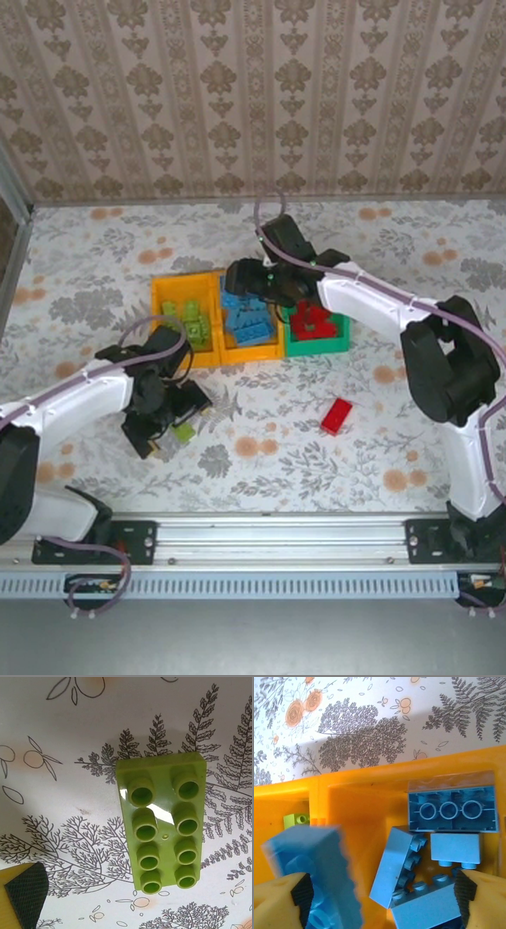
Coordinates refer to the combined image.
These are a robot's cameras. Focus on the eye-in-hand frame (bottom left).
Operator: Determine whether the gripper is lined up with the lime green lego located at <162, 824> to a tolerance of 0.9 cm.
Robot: No
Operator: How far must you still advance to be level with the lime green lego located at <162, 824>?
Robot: 0.6 cm
